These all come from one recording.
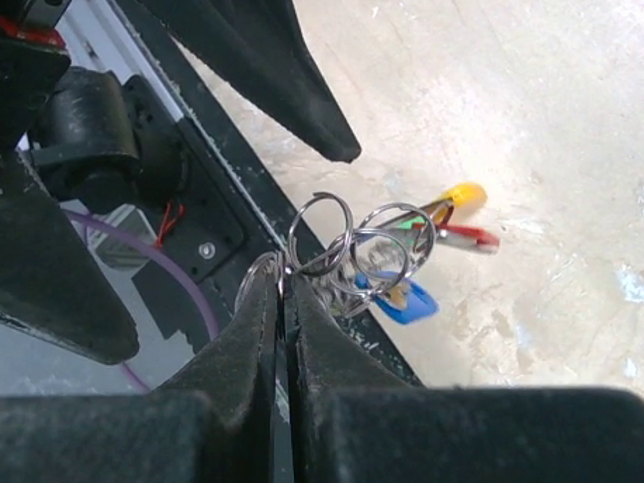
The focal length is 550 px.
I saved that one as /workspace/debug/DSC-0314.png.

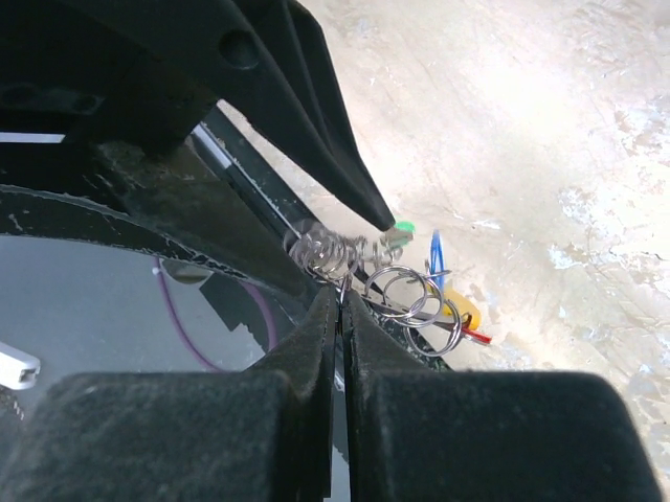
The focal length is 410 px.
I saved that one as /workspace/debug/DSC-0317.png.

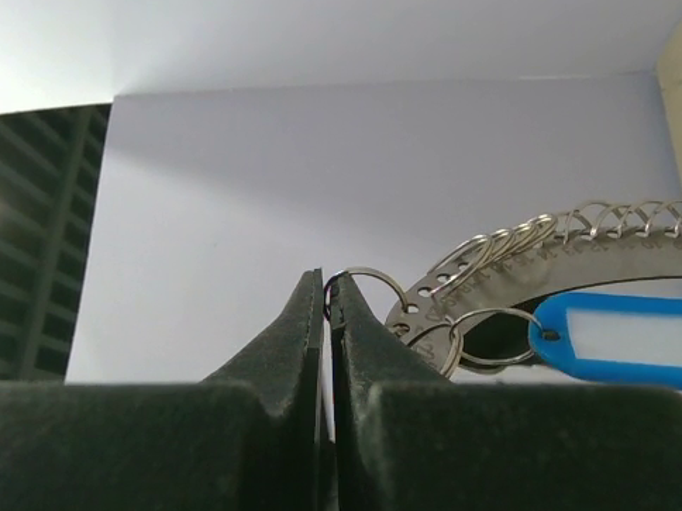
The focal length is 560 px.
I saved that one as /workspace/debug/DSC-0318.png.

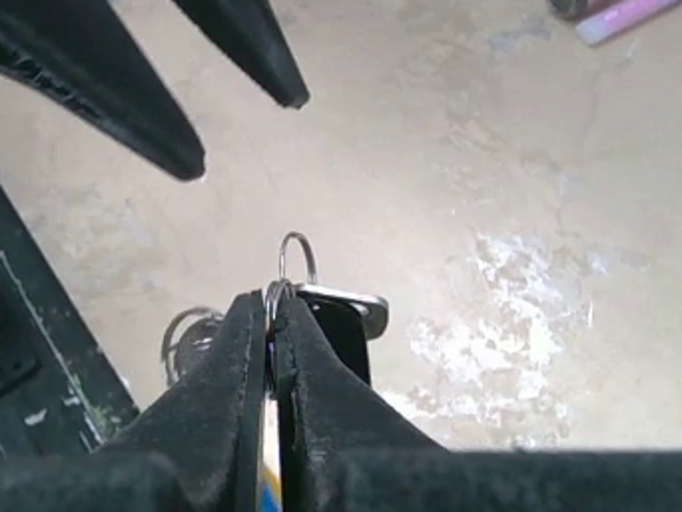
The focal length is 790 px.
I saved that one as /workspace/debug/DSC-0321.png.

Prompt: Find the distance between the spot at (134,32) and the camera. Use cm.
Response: 77.8

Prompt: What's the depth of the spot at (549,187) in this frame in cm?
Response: 59.9

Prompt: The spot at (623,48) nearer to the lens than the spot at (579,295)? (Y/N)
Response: N

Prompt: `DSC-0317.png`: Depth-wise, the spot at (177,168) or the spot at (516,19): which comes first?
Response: spot at (177,168)

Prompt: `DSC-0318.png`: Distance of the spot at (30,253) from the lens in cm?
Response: 236.7

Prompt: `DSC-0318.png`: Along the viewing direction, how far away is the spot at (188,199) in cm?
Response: 89.9

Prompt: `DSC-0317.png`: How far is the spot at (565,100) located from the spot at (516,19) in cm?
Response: 9.6

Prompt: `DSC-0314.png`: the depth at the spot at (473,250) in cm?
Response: 37.6

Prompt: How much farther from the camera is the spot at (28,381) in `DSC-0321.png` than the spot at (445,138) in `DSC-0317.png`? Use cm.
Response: 15.4

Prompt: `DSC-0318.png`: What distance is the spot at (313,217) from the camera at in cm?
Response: 87.1

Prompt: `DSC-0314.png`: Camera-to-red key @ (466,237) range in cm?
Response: 37.5

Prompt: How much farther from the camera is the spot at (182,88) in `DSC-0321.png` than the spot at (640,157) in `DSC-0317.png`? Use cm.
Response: 36.8

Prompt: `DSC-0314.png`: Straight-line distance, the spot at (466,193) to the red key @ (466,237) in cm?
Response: 3.1

